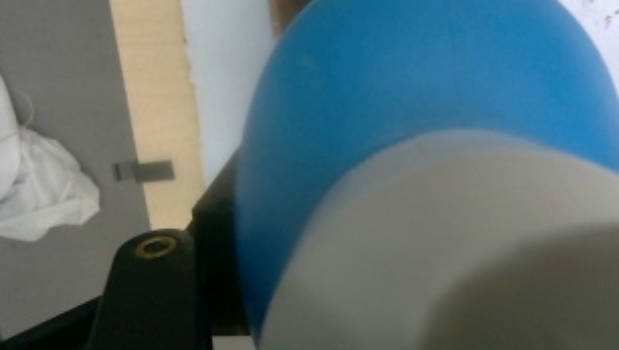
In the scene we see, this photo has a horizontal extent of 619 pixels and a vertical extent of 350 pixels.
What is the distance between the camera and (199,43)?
1.442 feet

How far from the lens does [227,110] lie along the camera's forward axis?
450mm

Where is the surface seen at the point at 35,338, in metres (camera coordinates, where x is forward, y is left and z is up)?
(0.084, 0.048, -0.029)

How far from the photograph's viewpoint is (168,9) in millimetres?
445

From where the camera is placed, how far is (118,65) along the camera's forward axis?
1160 millimetres

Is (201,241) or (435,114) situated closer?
(435,114)

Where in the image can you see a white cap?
(522, 280)

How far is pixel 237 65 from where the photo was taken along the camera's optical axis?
0.437 metres

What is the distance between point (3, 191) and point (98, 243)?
0.891 ft

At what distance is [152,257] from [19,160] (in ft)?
4.429

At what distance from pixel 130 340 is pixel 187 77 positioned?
1.384 ft

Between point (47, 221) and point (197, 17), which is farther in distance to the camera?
point (47, 221)

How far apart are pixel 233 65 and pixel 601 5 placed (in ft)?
1.139

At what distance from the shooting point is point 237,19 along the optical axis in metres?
0.426

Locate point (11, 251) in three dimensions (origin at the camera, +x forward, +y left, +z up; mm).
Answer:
(1353, 842, -216)

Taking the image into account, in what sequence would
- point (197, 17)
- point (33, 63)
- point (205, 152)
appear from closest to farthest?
point (197, 17), point (205, 152), point (33, 63)

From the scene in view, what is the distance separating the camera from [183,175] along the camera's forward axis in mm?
492

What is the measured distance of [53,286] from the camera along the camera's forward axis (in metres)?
1.360
